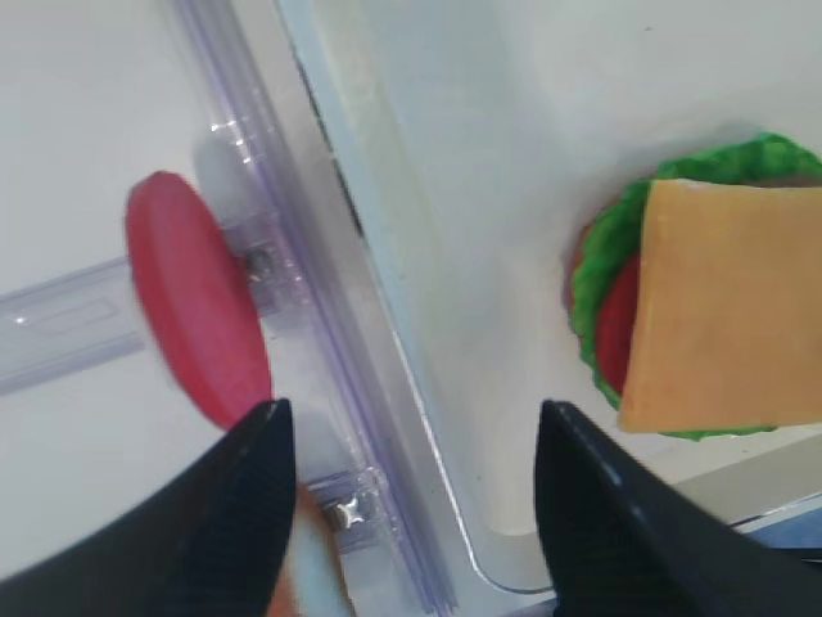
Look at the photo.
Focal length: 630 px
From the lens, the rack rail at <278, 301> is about 239 millimeters away.
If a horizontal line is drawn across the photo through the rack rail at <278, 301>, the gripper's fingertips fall below it.
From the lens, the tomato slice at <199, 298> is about 160 millimeters away.
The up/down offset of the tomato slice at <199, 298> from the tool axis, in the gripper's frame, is 8 millimeters up.
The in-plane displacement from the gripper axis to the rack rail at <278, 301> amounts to 51 millimeters left and 24 millimeters down.
